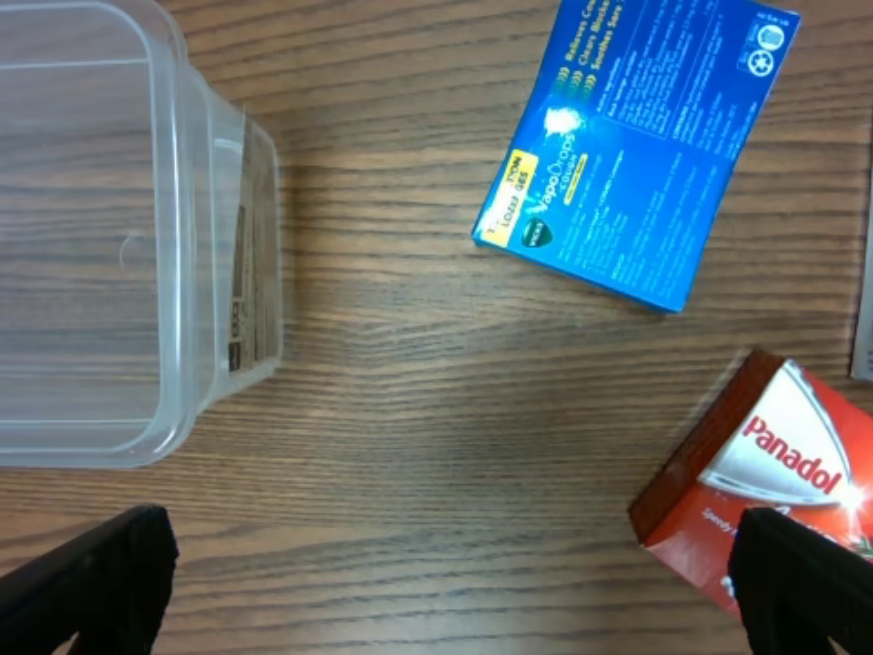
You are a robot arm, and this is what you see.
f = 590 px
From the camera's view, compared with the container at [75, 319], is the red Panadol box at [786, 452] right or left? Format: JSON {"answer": "right"}
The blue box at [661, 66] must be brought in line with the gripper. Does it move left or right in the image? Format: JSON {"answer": "left"}
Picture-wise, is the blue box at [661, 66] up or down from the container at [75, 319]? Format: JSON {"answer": "up"}
